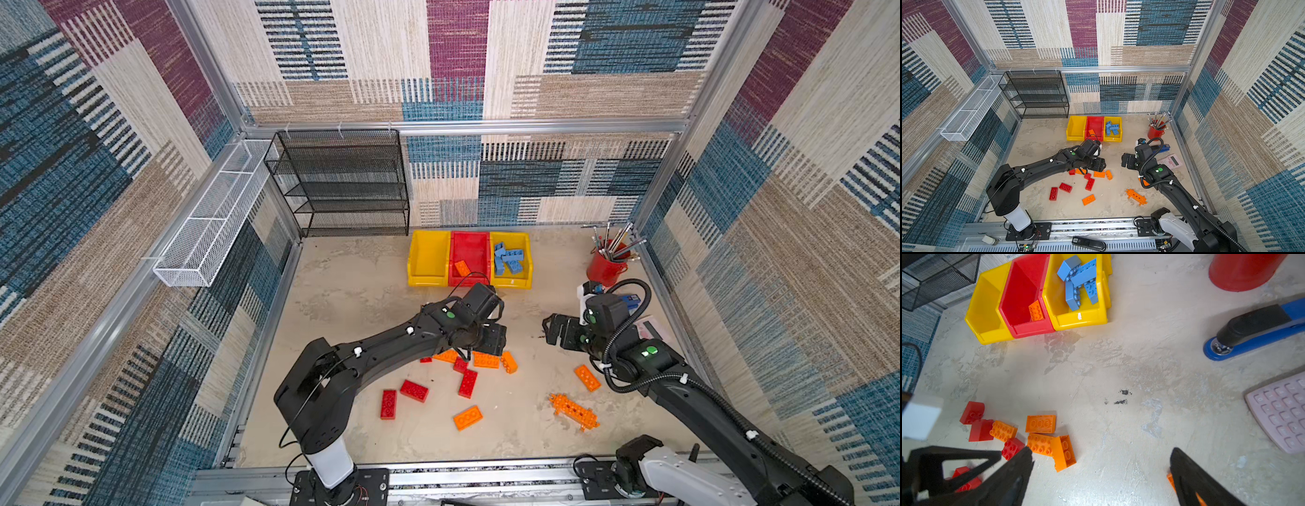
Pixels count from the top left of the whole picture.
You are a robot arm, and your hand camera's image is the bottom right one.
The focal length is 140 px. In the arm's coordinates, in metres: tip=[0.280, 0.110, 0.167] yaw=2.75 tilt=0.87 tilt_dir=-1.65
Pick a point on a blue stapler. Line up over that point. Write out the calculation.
Blue stapler: pixel (1254, 330)
Going straight down, the gripper lands at: (1132, 443)
Error right in the picture ≈ 0.162 m
Error up in the picture ≈ 0.121 m
Picture right, in the arm's axes = (cos(yaw), sin(yaw)) = (cos(2.75), sin(2.75)) = (-0.924, 0.382)
Picture up, in the arm's axes = (-sin(yaw), cos(yaw)) = (-0.382, -0.924)
Move = error right * picture right + error up * picture up = 0.162 * (-0.924, 0.382) + 0.121 * (-0.382, -0.924) = (-0.196, -0.050) m
Goal = tip + move = (0.280, 0.110) + (-0.196, -0.050) = (0.084, 0.060) m
Distance to move = sqrt((-0.196)^2 + (-0.050)^2) = 0.202 m
Lined up to begin with (within 0.02 m)? 0.202 >= 0.02, so no
